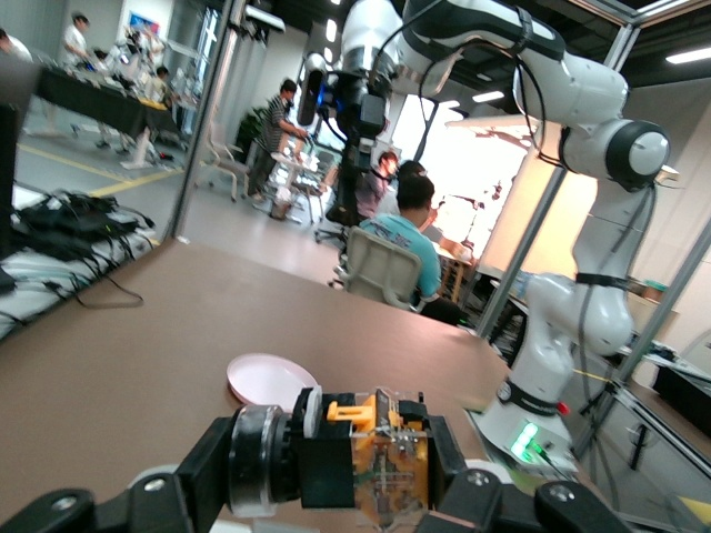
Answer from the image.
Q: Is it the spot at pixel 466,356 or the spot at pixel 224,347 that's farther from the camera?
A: As for the spot at pixel 466,356 and the spot at pixel 224,347, the farther away is the spot at pixel 466,356.
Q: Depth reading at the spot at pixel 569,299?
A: The camera is separated from the spot at pixel 569,299 by 34.0 in.
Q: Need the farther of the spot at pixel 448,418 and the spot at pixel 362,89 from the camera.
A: Of the spot at pixel 448,418 and the spot at pixel 362,89, the one with the larger depth is the spot at pixel 448,418.
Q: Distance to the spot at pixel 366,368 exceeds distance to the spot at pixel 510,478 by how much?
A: How much farther the spot at pixel 366,368 is than the spot at pixel 510,478 from the camera: 9.5 in.
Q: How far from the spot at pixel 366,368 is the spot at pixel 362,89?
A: From the spot at pixel 362,89 to the spot at pixel 366,368 it is 26.9 in.
